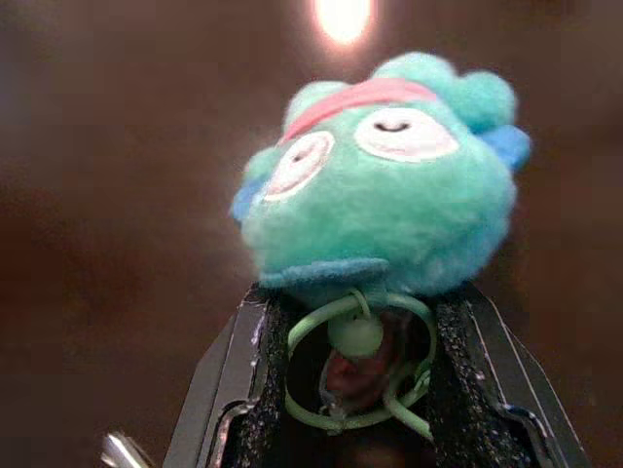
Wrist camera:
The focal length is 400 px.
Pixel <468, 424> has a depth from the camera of 67 millimeters.
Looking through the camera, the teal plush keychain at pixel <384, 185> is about 79 millimeters away.
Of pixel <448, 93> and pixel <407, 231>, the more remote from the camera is pixel <448, 93>.
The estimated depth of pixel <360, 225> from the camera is 78 millimeters.
